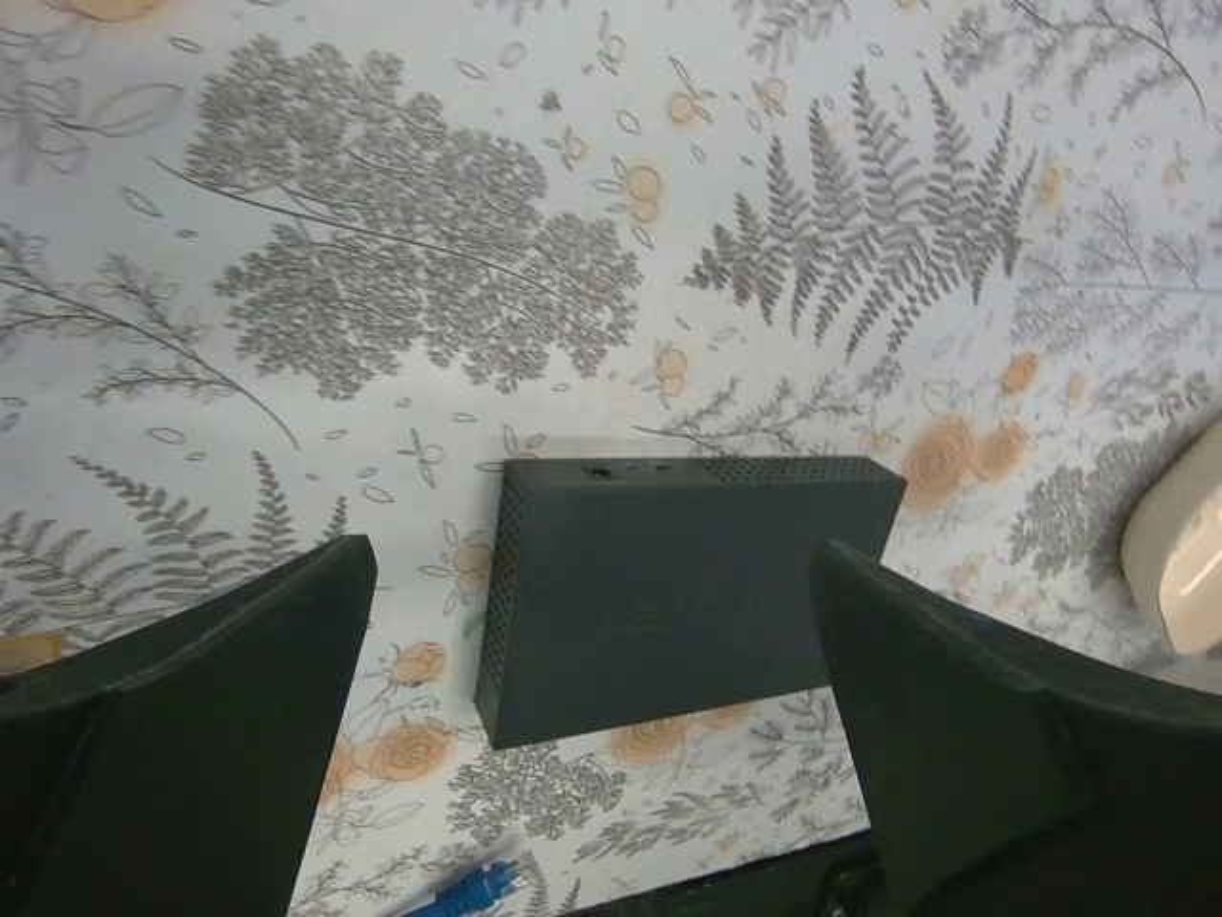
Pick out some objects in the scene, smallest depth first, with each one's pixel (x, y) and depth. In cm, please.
black rectangular box: [623, 591], 25.3 cm
beige plastic object: [1171, 549], 38.9 cm

